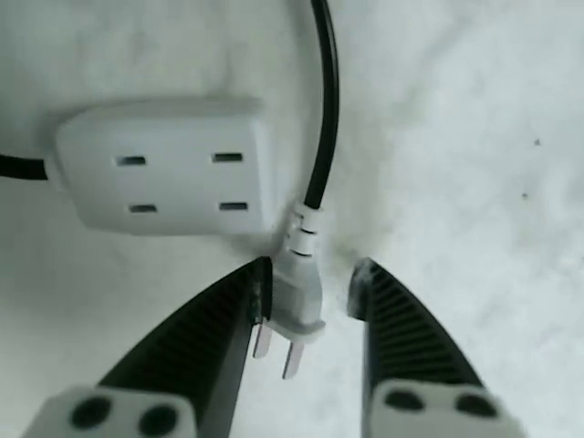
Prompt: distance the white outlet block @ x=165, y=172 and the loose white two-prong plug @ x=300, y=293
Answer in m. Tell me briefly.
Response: ~0.053 m

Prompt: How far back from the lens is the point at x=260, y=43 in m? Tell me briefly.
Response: Roughly 0.098 m.

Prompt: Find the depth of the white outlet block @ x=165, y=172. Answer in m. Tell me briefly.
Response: Its depth is about 0.092 m.

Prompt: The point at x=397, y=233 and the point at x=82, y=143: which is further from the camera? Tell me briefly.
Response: The point at x=397, y=233 sits farther back.

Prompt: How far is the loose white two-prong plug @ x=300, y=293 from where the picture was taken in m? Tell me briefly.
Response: That's 0.122 m.

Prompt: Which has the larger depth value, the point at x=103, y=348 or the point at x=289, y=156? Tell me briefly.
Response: It would be the point at x=103, y=348.

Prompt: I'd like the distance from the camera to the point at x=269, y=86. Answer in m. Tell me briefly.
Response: That's 0.102 m.

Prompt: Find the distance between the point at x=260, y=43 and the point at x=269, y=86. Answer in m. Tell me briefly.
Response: The distance is about 0.010 m.

